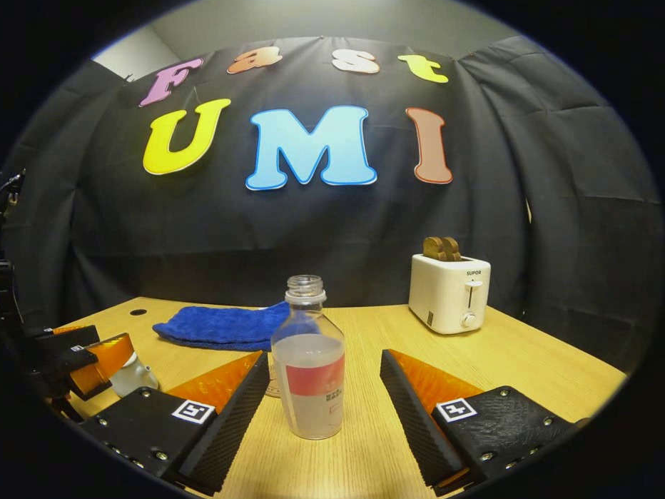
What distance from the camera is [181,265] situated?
604 millimetres

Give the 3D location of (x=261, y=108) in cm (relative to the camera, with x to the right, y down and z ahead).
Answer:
(-21.9, -51.3, 57.6)

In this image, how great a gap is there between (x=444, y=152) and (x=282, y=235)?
0.57 m

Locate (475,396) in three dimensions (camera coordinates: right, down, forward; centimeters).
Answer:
(6.2, 6.9, 6.3)

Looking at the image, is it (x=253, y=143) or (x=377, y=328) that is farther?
(x=253, y=143)

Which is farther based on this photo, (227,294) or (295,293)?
(227,294)

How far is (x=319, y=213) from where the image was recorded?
0.60 metres

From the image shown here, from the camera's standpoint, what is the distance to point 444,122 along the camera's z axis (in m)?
0.58

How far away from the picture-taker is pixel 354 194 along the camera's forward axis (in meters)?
0.59

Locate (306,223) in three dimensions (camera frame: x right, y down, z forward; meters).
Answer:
(-0.068, -0.077, 0.597)

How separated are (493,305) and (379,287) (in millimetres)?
421

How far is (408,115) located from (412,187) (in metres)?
0.29

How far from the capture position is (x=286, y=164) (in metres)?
0.59

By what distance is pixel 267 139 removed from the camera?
22.91 inches

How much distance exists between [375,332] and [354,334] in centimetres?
4.2

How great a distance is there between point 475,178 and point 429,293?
0.48 meters

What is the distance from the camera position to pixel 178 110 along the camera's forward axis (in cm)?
56.2

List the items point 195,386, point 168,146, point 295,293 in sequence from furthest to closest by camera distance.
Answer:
point 168,146 > point 295,293 > point 195,386

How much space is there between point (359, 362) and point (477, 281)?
0.26 m

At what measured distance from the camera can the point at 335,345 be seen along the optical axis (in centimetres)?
14.7

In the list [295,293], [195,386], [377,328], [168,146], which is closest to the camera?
[195,386]

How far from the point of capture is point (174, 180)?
0.59 meters

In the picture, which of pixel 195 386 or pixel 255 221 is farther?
pixel 255 221
